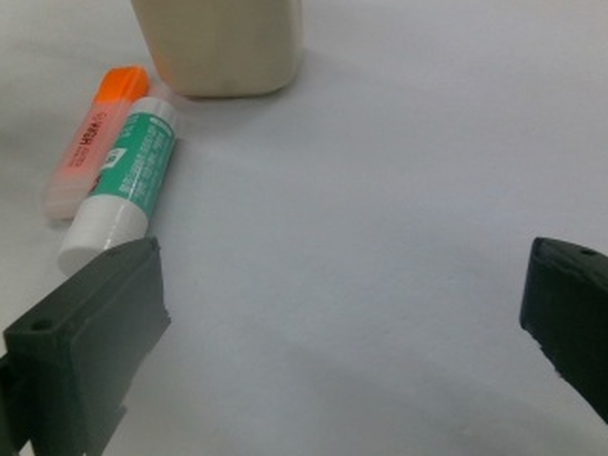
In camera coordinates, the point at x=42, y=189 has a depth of 20.1 centimetres.
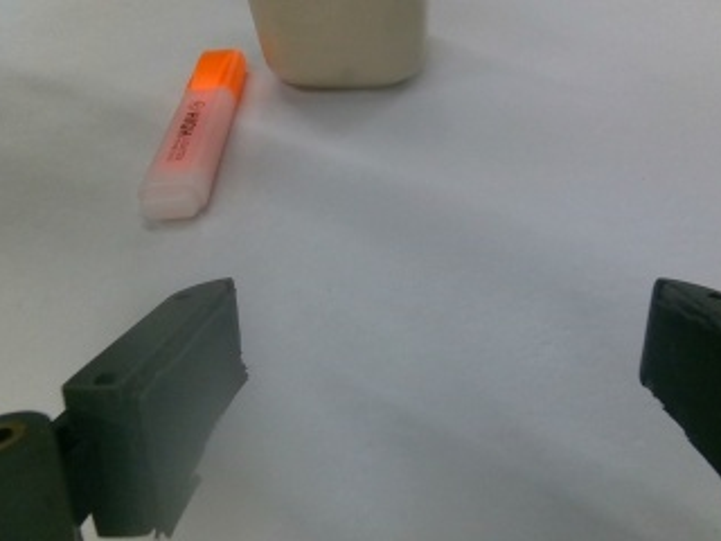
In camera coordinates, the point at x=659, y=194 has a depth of 17.8 centimetres.
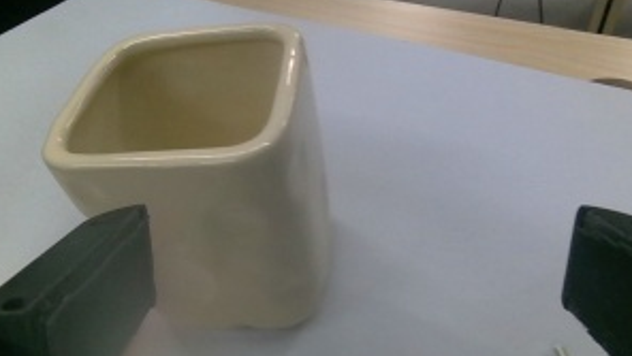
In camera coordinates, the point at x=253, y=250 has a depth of 15.5 centimetres.
